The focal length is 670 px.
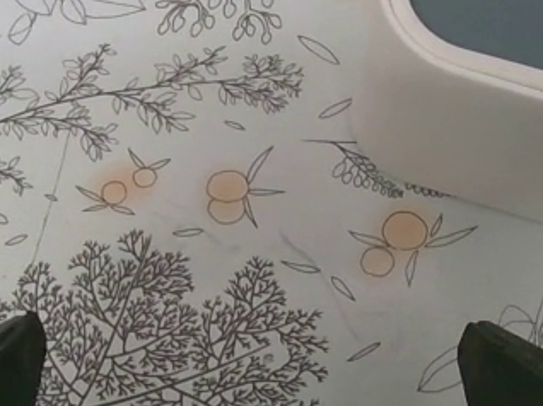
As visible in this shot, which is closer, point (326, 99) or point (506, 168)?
point (506, 168)

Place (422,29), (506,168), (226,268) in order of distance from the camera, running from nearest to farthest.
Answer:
(422,29), (506,168), (226,268)

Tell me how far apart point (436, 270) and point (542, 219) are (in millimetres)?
30

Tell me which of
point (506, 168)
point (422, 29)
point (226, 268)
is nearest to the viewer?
point (422, 29)

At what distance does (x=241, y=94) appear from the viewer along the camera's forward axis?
0.19 metres

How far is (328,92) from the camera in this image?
188 mm

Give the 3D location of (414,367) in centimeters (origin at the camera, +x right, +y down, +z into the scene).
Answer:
(3.5, 4.1, 16.4)

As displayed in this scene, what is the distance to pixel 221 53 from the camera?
192 millimetres

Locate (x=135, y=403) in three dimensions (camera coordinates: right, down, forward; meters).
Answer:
(-0.034, 0.050, 0.162)

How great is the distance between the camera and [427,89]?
133 millimetres

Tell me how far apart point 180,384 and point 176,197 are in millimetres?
49

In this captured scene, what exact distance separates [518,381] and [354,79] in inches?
3.93

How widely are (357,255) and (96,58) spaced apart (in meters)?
0.09

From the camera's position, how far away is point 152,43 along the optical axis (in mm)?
193

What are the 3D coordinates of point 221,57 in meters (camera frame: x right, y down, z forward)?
(-0.014, -0.041, 0.192)

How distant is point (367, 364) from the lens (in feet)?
0.54

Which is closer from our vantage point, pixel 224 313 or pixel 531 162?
pixel 531 162

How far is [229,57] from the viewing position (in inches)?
7.55

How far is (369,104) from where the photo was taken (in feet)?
0.52

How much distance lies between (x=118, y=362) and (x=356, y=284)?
63 mm

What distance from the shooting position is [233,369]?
6.48 inches

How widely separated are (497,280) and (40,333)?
112 millimetres

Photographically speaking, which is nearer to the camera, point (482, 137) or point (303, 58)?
point (482, 137)
